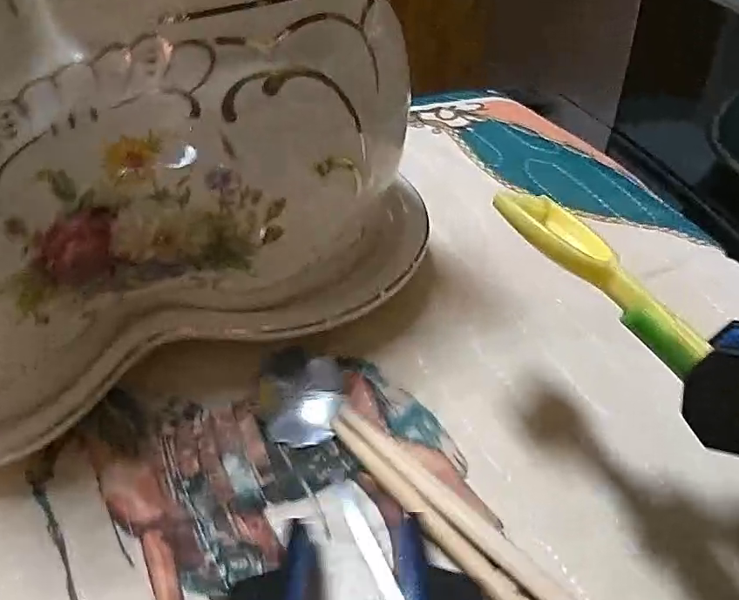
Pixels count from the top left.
From where this photo was taken, how far away is the surface at [553, 86]? (Unit: inches) Digits only. 20.4
From where this photo was taken, how far away is the surface at [234, 509]? (Unit: inches) Digits only. 4.9
From where this photo was taken, how far away is the surface at [359, 448]? (Unit: inches) Digits only. 5.3
From where this photo was taken, how far away is the surface at [443, 258]? (Unit: inches) Digits only. 7.5
From where this photo was taken, how far away is the surface at [218, 132]? (Unit: inches) Digits only. 3.9
From where this photo was taken, how far away is the surface at [25, 174]? (Unit: inches) Digits only. 3.5
How far away does the surface at [122, 456] sit from the point where this was shot? (Unit: inches) Digits only. 5.3
distance from the surface at [443, 258] to the surface at [122, 456]? (Unit: inches) Digits only. 4.9
